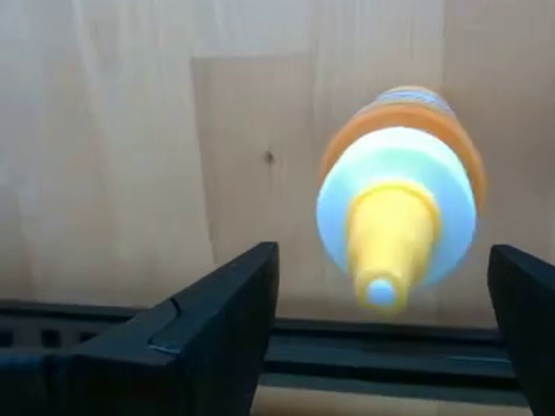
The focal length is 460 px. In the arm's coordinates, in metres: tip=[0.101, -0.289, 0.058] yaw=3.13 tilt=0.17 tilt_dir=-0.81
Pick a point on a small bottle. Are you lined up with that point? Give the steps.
Small bottle: pixel (403, 186)
Going straight down, the gripper lands at: (389, 193)
Error right in the picture ≈ 0.004 m
Error up in the picture ≈ 0.026 m
Picture right, in the arm's axes = (cos(yaw), sin(yaw)) = (cos(3.13), sin(3.13)) = (-1.000, 0.012)
Picture up, in the arm's axes = (-sin(yaw), cos(yaw)) = (-0.012, -1.000)
Move = error right × picture right + error up × picture up = 0.004 × (-1.000, 0.012) + 0.026 × (-0.012, -1.000) = (-0.004, -0.026) m
Goal = tip + move = (0.101, -0.289) + (-0.004, -0.026) = (0.097, -0.315) m
Length of the move = √((-0.004)² + (-0.026)²) = 0.026 m
Lined up (within 0.02 m)? 0.026 ≥ 0.02, so no
